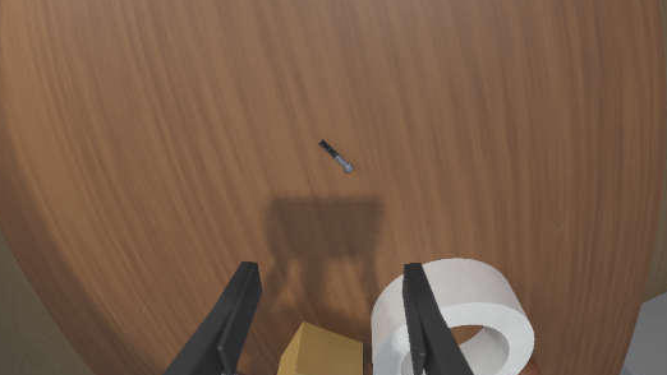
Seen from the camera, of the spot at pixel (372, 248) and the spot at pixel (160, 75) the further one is the spot at pixel (372, 248).
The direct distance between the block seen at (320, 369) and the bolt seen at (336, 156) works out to 15 centimetres.
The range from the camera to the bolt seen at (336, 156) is 22 centimetres.
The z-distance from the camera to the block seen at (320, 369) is 24 centimetres.
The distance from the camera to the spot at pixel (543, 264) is 24 centimetres.
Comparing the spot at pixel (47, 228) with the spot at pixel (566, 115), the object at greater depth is the spot at pixel (47, 228).
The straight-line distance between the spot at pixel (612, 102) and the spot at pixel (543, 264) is 13 centimetres.
